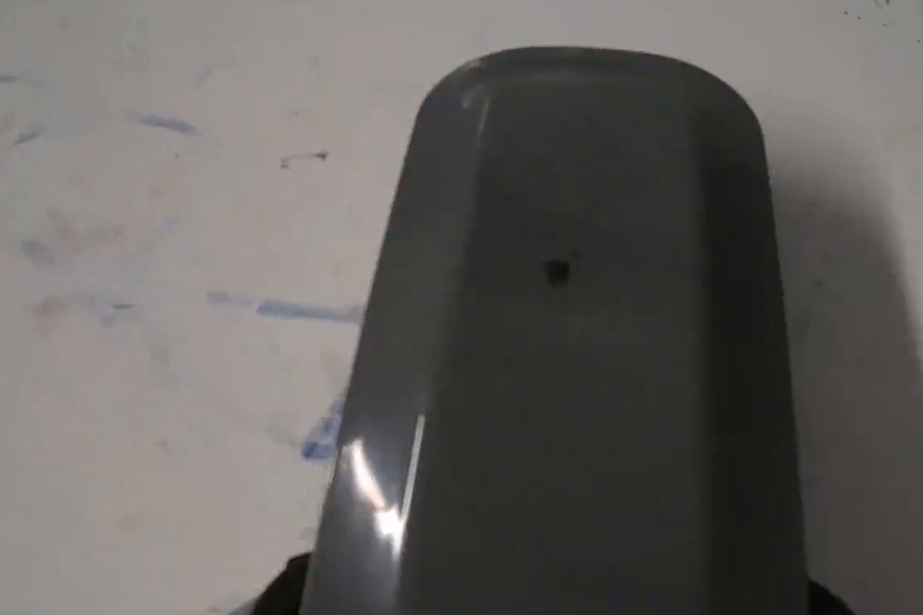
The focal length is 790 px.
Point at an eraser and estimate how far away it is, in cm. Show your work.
Position in the image: (553, 450)
Edges: (338, 445), (795, 432)
Size in pixels = sqrt((795 - 338)**2 + (445 - 432)**2) = 457 px
Real size ~ 6.0 cm
Distance from the camera = focal length * real size / size in pixels = 790 * 6.0 / 457 = 10.4 cm
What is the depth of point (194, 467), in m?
0.123
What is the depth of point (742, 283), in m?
0.115
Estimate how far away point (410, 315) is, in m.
0.110
